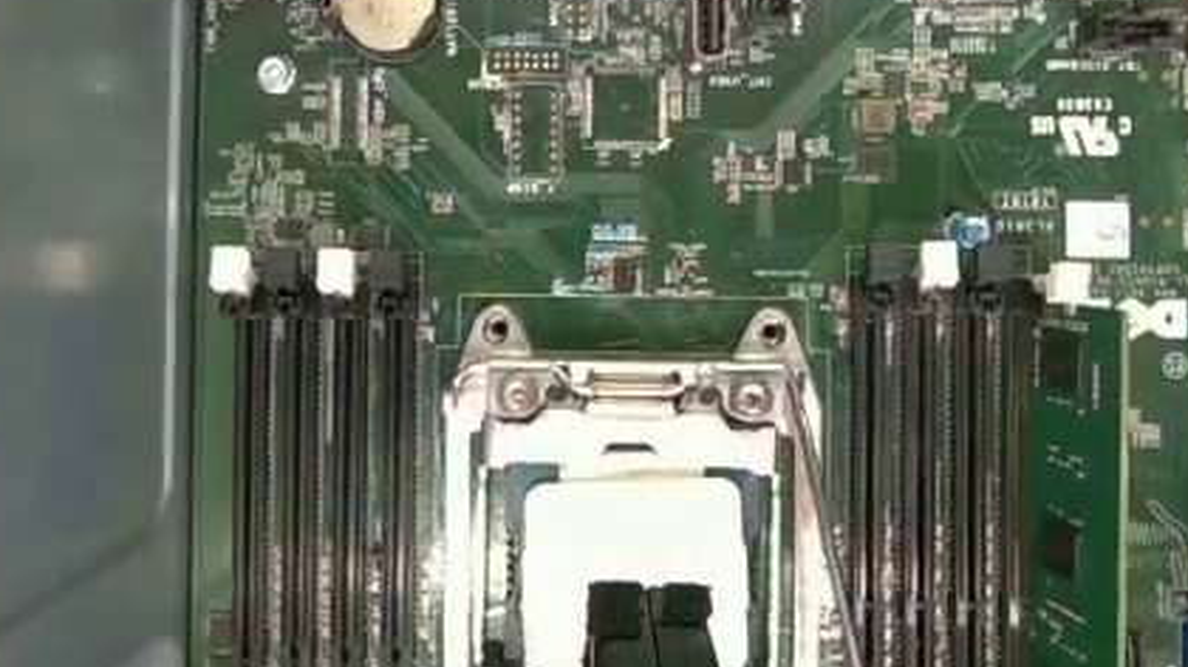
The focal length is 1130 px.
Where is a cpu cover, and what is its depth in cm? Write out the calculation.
Location: (620, 391)
Edges: (442, 519), (829, 527)
Span in pixels = sqrt((829 - 442)^2 + (527 - 519)^2) = 387 px
True span: about 7.8 cm
Distance = focal length * true span / span in pixels = 1130 * 7.8 / 387 = 22.8 cm
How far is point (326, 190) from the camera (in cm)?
23.1
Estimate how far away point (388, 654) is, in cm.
22.6
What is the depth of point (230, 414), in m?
0.230
